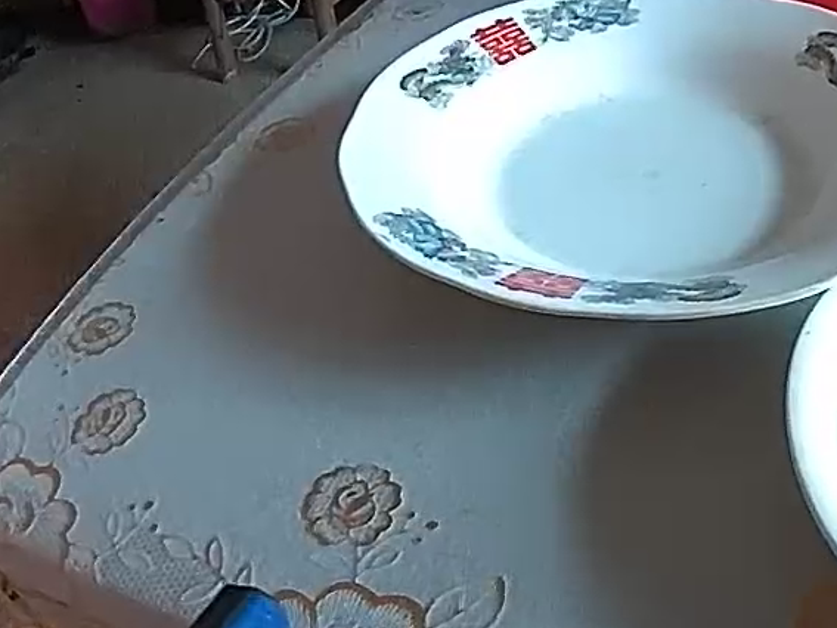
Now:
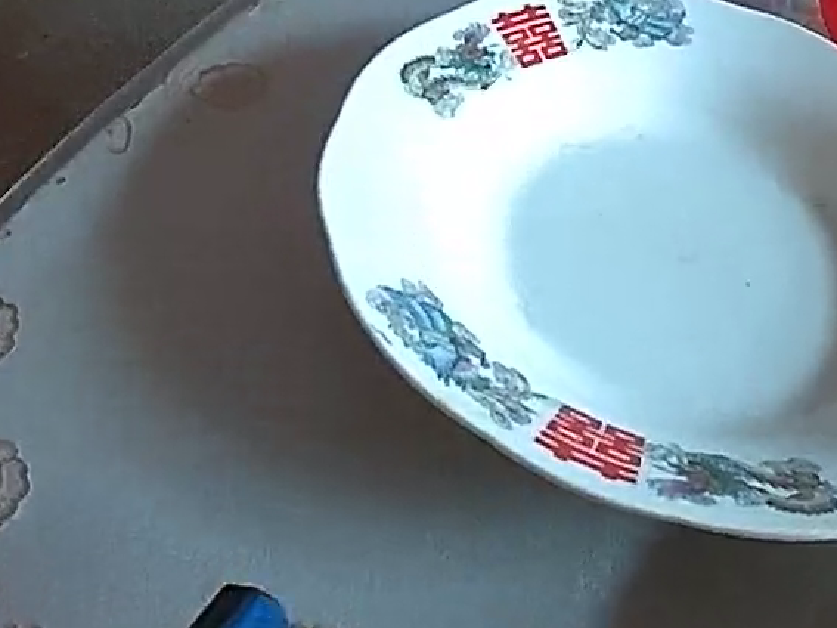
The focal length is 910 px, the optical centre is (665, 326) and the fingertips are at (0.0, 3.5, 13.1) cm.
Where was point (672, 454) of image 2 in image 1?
[609, 284]
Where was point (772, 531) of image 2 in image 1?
[681, 313]
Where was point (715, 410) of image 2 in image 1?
[674, 264]
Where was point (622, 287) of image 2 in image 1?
[593, 201]
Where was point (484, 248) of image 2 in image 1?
[483, 194]
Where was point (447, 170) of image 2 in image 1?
[448, 147]
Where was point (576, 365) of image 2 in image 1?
[554, 256]
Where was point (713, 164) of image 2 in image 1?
[671, 109]
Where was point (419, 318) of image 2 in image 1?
[415, 228]
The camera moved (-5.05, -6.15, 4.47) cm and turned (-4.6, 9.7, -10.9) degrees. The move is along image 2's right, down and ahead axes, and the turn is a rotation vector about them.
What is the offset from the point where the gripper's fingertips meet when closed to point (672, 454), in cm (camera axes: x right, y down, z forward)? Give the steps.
Match in image 1: (609, 284)
Lens distortion: small
Without the rotation = (609, 284) rotated by (4.6, -9.7, 10.9) degrees = (468, 184)
Disparity in y = 184 - 454 = -270 px
Pixels from centre = 184 - 326 = -142 px
Depth = (focal length · move down - pixels from centre · move ahead) / disparity = (910 · (-6.15) - (-142) · 4.47) / (-270) = (-5596.5 - (-634.74)) / (-270) = -4961.76 / (-270) = 18.4 cm
Right of the camera = (x - centre x) · depth / focal length = (672 - 665) · 18.4 / 910 = 0.1 cm
Down from the camera = (y - centre y) · depth / focal length = (454 - 326) · 18.4 / 910 = 2.6 cm
Offset = (right, down, depth) - fingertips = (0.1, 2.6, 18.4) - (0.0, 3.5, 13.1) = (0.1, -0.9, 5.3) cm
Is that point where the fingertips would close? no
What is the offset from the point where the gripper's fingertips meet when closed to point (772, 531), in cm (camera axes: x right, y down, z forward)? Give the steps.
Match in image 1: (681, 313)
Lens distortion: small
Without the rotation = (681, 313) rotated by (4.6, -9.7, 10.9) degrees = (536, 228)
Disparity in y = 228 - 531 = -303 px
Pixels from centre = 228 - 326 = -98 px
Depth = (focal length · move down - pixels from centre · move ahead) / disparity = (910 · (-6.15) - (-98) · 4.47) / (-303) = (-5596.5 - (-438.06)) / (-303) = -5158.44 / (-303) = 17.0 cm
Right of the camera = (x - centre x) · depth / focal length = (772 - 665) · 17.0 / 910 = 2.0 cm
Down from the camera = (y - centre y) · depth / focal length = (531 - 326) · 17.0 / 910 = 3.8 cm
Offset = (right, down, depth) - fingertips = (2.0, 3.8, 17.0) - (0.0, 3.5, 13.1) = (2.0, 0.3, 3.9) cm
Is that point where the fingertips would close? no
